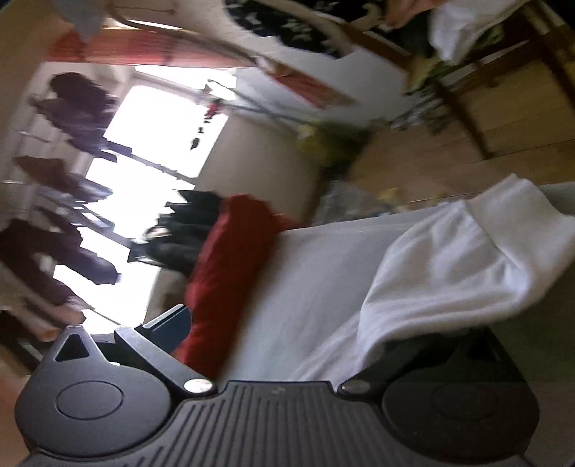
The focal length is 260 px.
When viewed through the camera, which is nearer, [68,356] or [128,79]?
[68,356]

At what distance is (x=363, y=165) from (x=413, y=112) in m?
0.56

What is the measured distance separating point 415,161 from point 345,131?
870 millimetres

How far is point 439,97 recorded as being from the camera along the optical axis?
47.7 centimetres

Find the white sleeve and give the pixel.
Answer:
(467, 266)

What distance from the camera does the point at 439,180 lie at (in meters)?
0.81

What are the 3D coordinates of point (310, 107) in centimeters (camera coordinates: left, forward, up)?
(-21.7, 163.1, 95.6)

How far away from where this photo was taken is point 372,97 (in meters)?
1.17

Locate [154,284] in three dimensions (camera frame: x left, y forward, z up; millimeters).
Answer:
(1131, 2229, -332)

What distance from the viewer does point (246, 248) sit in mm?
621

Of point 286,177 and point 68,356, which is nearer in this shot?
point 68,356

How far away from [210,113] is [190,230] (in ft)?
3.63

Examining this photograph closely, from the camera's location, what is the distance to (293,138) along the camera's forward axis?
2303mm

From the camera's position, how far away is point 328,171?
212.0 cm

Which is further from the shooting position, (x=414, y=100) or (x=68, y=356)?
(x=414, y=100)

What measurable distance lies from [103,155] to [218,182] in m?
1.05

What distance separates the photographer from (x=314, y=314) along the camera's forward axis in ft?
0.82

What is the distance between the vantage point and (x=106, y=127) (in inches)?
56.45
